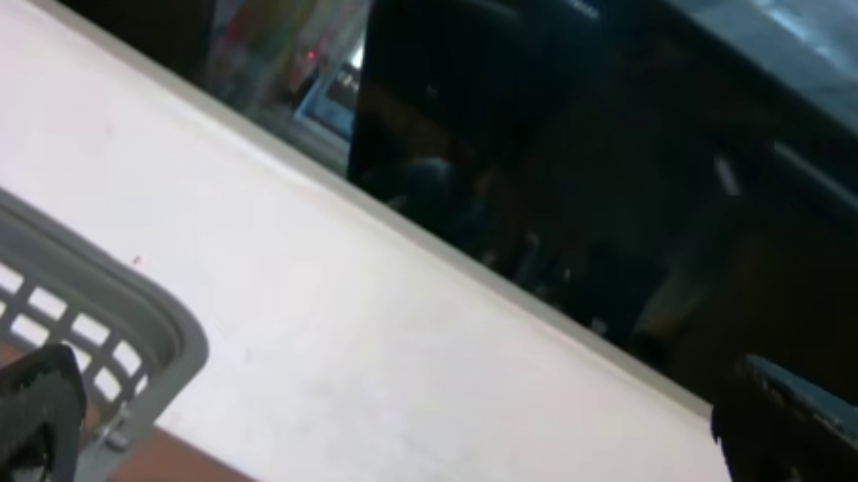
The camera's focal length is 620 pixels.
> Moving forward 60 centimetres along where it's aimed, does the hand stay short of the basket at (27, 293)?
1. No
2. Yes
1
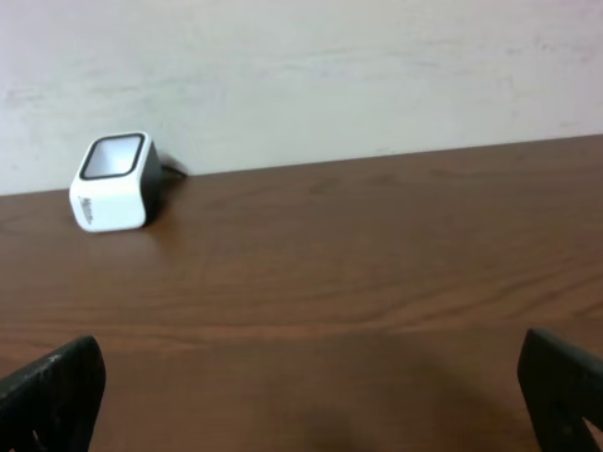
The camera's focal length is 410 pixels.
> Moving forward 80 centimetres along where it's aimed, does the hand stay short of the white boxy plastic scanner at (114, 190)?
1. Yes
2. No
2
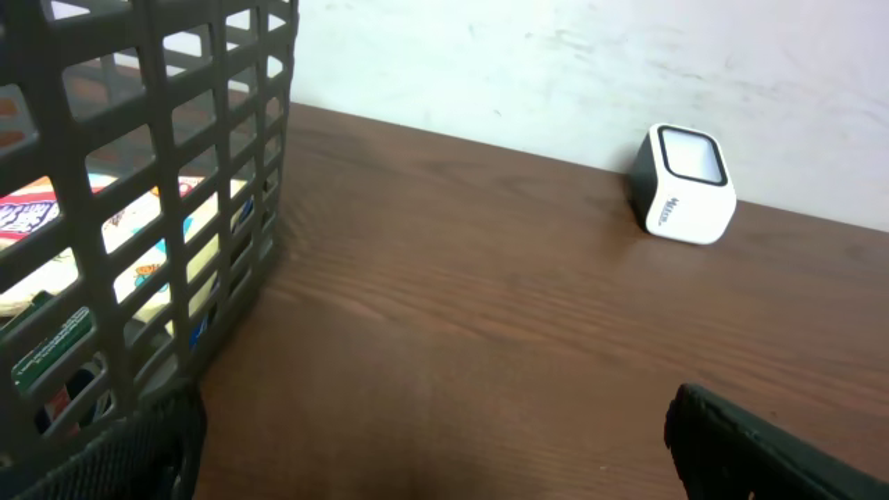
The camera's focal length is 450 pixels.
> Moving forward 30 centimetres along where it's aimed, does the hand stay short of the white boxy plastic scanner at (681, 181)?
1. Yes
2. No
1
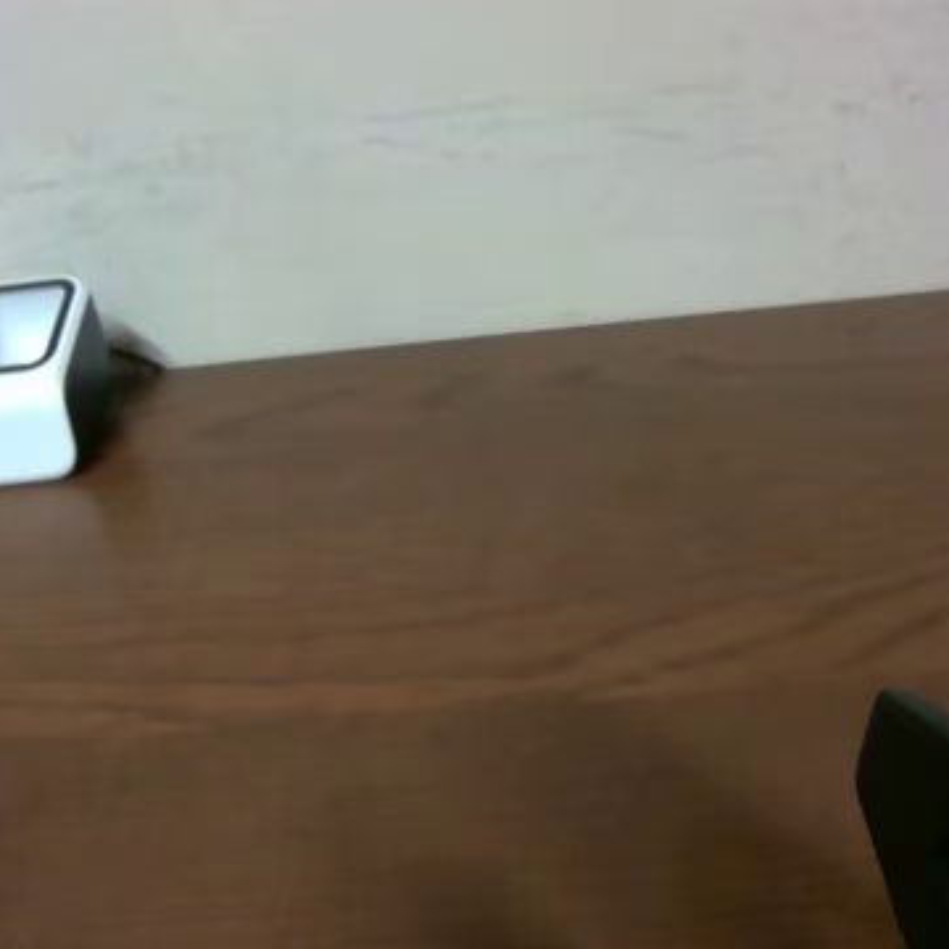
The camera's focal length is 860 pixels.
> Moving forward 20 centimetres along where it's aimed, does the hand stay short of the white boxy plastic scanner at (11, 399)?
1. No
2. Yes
2
